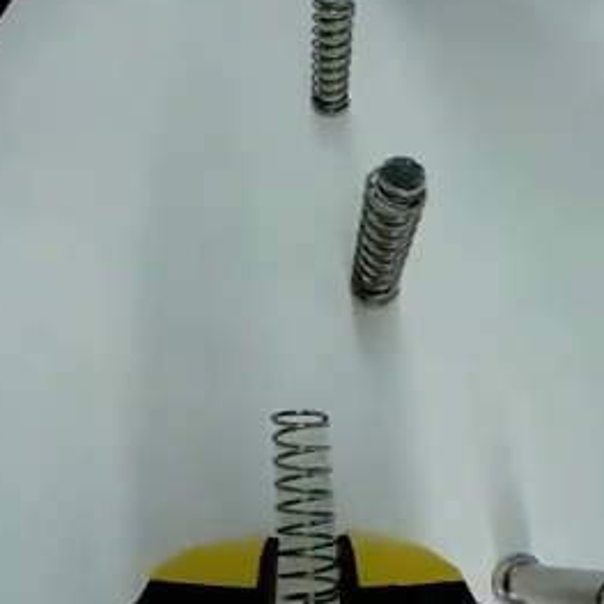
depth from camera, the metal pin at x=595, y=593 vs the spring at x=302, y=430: closer
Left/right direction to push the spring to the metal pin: right.
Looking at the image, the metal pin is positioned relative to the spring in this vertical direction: down.
